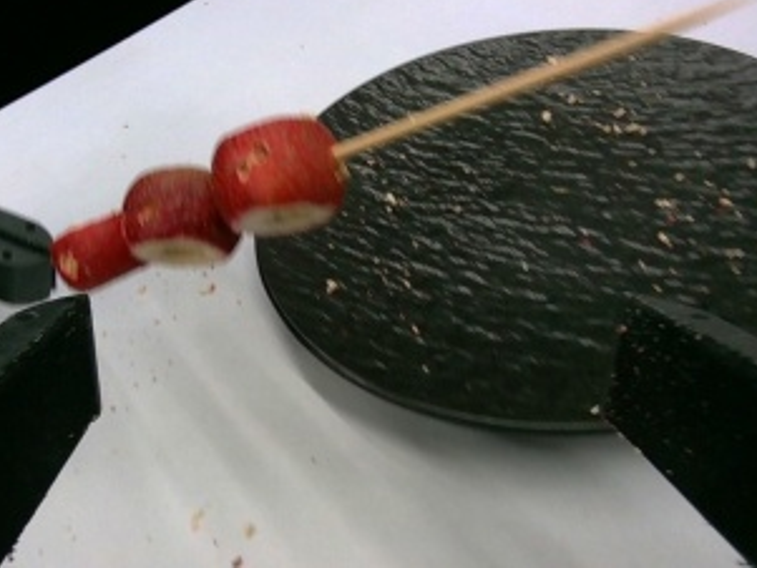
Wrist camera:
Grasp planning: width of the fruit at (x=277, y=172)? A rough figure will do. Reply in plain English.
The physical width of the fruit at (x=277, y=172) comes out to 3cm.
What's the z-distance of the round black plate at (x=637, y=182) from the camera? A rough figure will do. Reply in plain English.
The camera sees the round black plate at (x=637, y=182) at a depth of 20cm.
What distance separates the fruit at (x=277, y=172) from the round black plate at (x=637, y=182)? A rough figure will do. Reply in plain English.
The real-world distance between the fruit at (x=277, y=172) and the round black plate at (x=637, y=182) is approximately 16cm.
